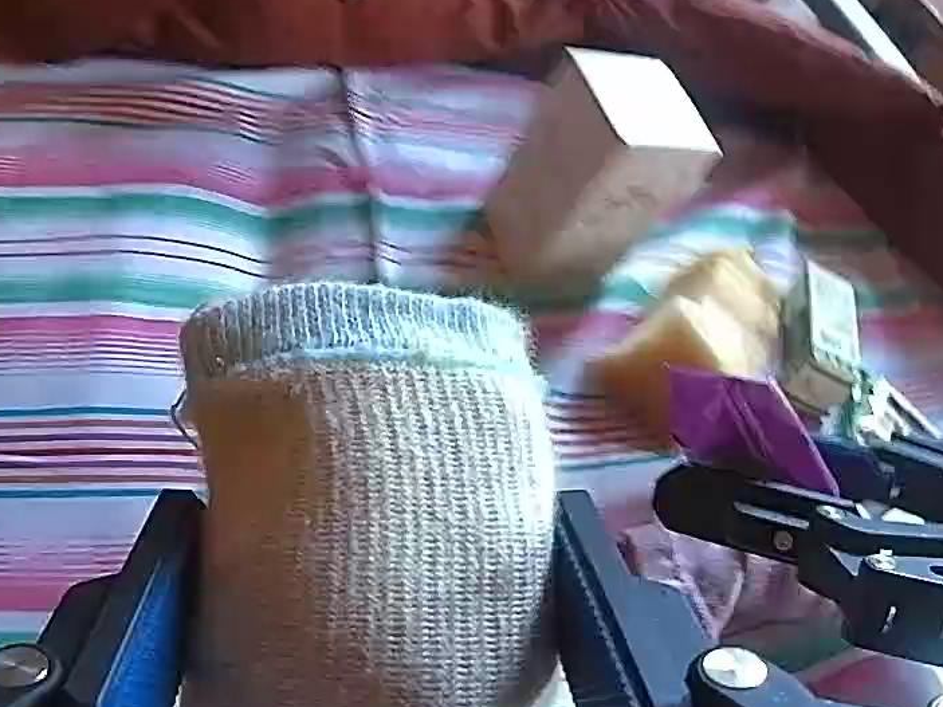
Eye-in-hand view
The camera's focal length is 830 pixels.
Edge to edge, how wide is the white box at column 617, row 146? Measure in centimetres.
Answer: 6.7cm.
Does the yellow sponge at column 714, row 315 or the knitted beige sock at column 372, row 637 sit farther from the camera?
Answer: The yellow sponge.
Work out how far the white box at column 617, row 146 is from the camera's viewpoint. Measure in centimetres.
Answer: 28.4cm.
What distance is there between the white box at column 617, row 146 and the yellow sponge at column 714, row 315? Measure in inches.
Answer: 3.1in.
